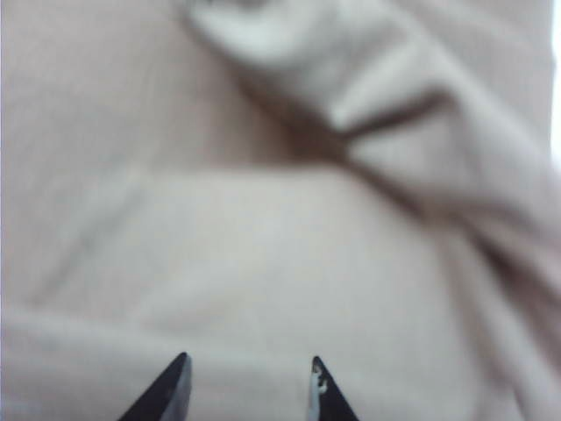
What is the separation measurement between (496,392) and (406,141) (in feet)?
0.34

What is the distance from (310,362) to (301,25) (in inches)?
6.03

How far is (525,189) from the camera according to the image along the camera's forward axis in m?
0.15

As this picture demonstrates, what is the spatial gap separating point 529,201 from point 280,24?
0.13m

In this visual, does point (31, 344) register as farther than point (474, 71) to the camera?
Yes

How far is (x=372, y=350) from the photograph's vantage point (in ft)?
0.55

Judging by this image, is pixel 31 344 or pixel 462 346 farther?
pixel 31 344

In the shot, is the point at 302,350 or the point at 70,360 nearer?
the point at 302,350

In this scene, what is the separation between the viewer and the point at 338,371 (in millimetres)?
172

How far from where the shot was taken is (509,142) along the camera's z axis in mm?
158

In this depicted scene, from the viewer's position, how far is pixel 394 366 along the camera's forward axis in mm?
165

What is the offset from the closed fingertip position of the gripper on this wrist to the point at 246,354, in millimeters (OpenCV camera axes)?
(-9, 30, 90)

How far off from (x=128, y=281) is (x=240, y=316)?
0.06 m

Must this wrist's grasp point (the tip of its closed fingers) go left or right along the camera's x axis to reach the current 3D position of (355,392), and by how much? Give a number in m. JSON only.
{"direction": "right", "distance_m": 0.038}

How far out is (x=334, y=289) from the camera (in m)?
0.17

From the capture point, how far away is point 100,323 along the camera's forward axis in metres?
0.21

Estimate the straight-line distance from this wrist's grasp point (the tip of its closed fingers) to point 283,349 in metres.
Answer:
0.09

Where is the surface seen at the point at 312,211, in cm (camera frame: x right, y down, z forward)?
(1.2, 0.1, 18.0)

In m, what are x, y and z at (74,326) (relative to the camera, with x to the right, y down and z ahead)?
(-0.113, 0.063, 0.215)

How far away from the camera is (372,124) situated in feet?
0.57

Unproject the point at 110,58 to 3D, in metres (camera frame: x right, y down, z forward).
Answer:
(-0.095, -0.082, 0.217)

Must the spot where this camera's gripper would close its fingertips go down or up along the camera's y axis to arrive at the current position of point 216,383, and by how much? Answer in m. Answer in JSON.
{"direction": "down", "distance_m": 0.045}

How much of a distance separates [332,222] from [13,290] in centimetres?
18.5

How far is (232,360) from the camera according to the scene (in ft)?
0.61

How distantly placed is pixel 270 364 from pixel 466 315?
8.7 centimetres
